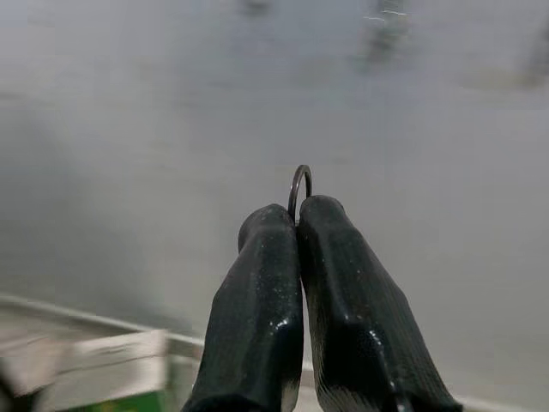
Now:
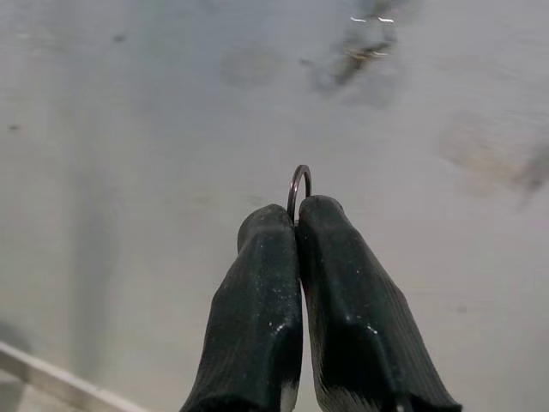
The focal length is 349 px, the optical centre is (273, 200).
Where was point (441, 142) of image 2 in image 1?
[447, 79]
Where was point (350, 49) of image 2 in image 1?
[372, 40]
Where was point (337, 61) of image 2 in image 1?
[366, 50]
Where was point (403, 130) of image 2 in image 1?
[420, 79]
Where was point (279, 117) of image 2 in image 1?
[336, 96]
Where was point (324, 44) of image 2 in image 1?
[355, 42]
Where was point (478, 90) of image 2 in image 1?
[461, 39]
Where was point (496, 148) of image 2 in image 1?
[484, 71]
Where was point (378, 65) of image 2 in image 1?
[393, 44]
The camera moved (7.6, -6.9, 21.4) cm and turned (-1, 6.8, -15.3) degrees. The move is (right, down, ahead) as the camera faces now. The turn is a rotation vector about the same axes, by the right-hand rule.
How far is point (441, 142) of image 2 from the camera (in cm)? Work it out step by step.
In image 1: (447, 79)
Lens distortion: small
With the camera's turn undone = (447, 79) rotated by (1, -6.8, 15.3) degrees = (424, 121)
Shift in y = 121 − 142 = -21 px
Pixels from centre = 121 − 200 = -79 px
Depth = (focal length × move down − pixels from centre × move ahead) ÷ shift = (349 × (-6.9) − (-79) × 21.4) ÷ (-21) = (-2408.1 − (-1690.6)) ÷ (-21) = -717.5 ÷ (-21) = 34.2 cm
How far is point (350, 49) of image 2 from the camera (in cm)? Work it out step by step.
In image 1: (372, 40)
Lens distortion: small
With the camera's turn undone = (372, 40) rotated by (1, -6.8, 15.3) degrees = (368, 64)
Shift in x = 368 − 350 = 18 px
Pixels from centre = 368 − 273 = 95 px
Depth = (focal length × move right − pixels from centre × move ahead) ÷ shift = (349 × 7.6 − 95 × 21.4) ÷ 18 = (2652.4 − 2033) ÷ 18 = 619.4 ÷ 18 = 34.4 cm
